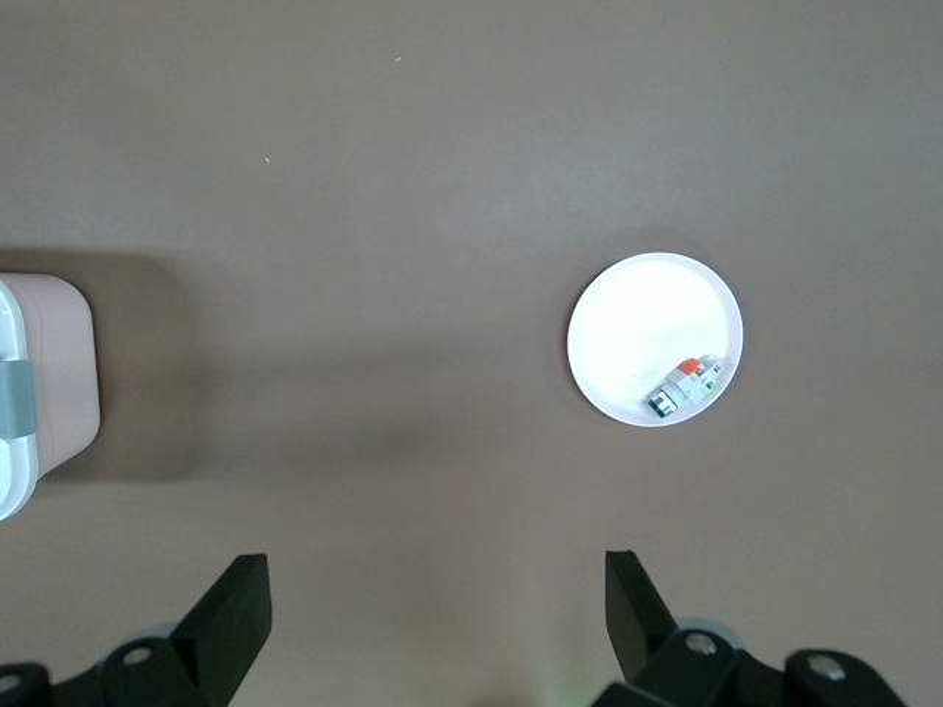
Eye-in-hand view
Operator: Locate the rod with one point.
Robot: I can't see the rod here.
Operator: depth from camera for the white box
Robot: 474 millimeters.
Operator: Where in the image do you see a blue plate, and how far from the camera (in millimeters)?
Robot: There isn't a blue plate in this view.
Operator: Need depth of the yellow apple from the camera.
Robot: I can't find the yellow apple in this picture.
